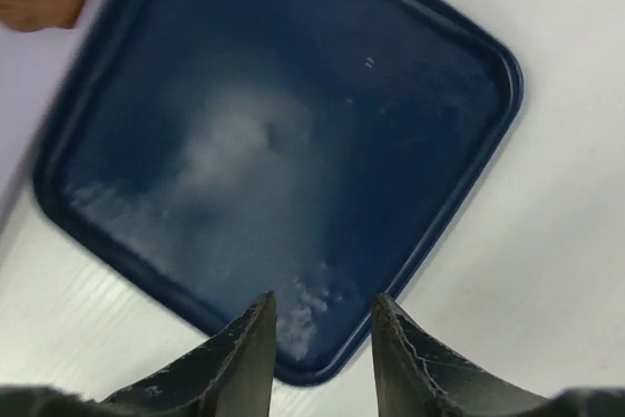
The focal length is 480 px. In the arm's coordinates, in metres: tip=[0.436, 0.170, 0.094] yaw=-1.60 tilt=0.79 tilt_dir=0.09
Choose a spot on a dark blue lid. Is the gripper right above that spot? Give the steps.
Dark blue lid: pixel (285, 109)
Going straight down, the gripper lands at: (344, 264)
Offset right in the image ≈ -0.028 m
Offset up in the image ≈ 0.074 m
Image right, in the arm's axes = (cos(yaw), sin(yaw)) = (cos(-1.60), sin(-1.60)) = (-0.029, -1.000)
Image up, in the arm's axes = (-sin(yaw), cos(yaw)) = (1.000, -0.029)
Move = offset right × image right + offset up × image up = -0.028 × (-0.029, -1.000) + 0.074 × (1.000, -0.029) = (0.075, 0.026) m
Goal = tip + move = (0.436, 0.170) + (0.075, 0.026) = (0.511, 0.196) m
Length of the move = √(0.075² + 0.026²) = 0.079 m
Lined up (within 0.02 m)? 0.079 ≥ 0.02, so no
